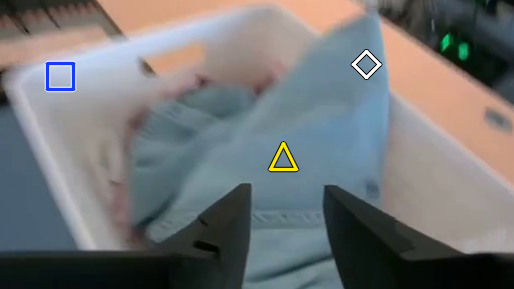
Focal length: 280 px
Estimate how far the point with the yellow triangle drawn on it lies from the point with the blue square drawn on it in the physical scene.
approximately 22.9 centimetres
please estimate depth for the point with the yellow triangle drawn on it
approximately 27.6 centimetres
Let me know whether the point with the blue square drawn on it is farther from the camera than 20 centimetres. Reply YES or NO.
YES
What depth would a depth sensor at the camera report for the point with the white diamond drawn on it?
approximately 27.7 centimetres
